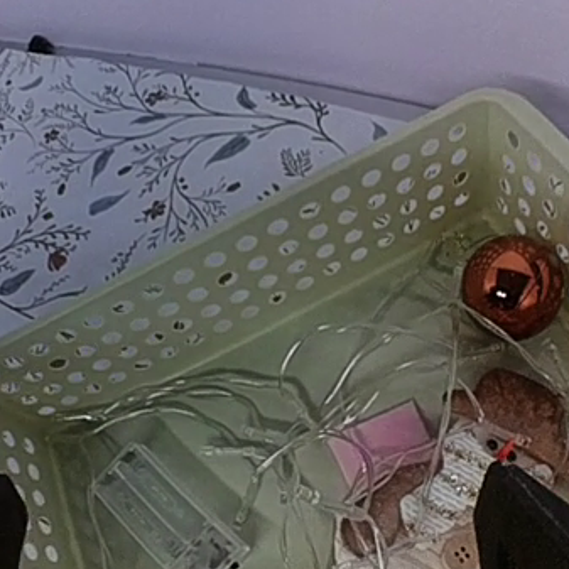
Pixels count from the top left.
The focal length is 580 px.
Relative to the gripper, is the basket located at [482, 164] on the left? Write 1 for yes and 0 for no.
0

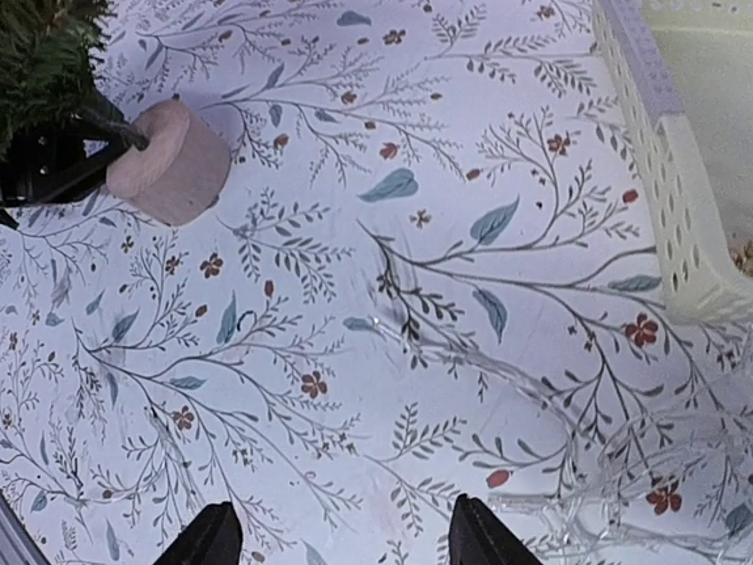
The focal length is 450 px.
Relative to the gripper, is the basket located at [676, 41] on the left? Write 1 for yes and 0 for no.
0

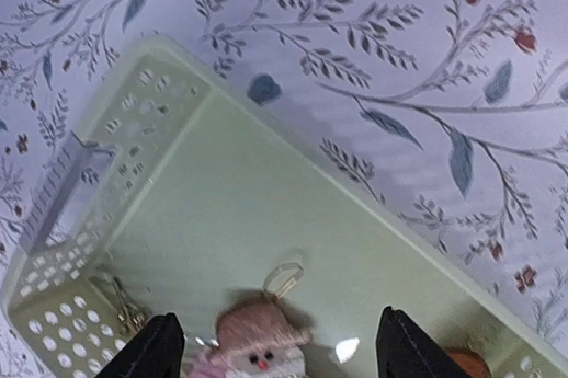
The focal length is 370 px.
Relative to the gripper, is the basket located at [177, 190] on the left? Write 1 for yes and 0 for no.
1

